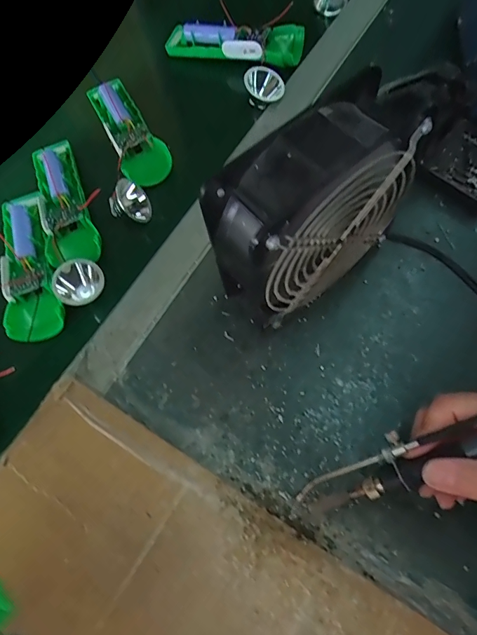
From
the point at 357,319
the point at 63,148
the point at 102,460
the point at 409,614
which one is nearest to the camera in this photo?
the point at 409,614

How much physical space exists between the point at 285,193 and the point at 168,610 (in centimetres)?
27.9

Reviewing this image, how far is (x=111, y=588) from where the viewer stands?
0.932ft

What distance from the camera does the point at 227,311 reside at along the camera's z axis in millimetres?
358

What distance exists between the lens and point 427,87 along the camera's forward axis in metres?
0.315

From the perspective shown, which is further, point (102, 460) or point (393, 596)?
point (102, 460)

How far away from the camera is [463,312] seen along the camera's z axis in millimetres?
344

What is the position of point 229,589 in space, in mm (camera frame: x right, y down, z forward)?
(-6, 183, 279)

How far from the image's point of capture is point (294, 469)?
31.1cm

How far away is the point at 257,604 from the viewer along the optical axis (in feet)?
0.897

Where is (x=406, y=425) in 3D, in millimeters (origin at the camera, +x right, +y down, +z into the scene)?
(127, 82, 315)

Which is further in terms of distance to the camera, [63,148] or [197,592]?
[63,148]

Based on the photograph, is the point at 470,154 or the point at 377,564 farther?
the point at 470,154

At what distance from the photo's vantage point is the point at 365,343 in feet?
1.122

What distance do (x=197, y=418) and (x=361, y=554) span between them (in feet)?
0.494

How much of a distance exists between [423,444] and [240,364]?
0.148 metres

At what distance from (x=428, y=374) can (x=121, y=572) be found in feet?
0.887

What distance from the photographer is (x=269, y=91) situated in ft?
1.303

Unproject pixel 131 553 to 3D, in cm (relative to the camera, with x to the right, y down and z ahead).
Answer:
(-7.5, 16.7, 29.3)

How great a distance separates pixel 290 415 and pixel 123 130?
0.308 m

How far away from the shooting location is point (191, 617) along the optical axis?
10.84 inches

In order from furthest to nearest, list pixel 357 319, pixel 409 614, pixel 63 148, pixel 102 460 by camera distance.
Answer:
1. pixel 63 148
2. pixel 357 319
3. pixel 102 460
4. pixel 409 614

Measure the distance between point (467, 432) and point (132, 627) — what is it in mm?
249
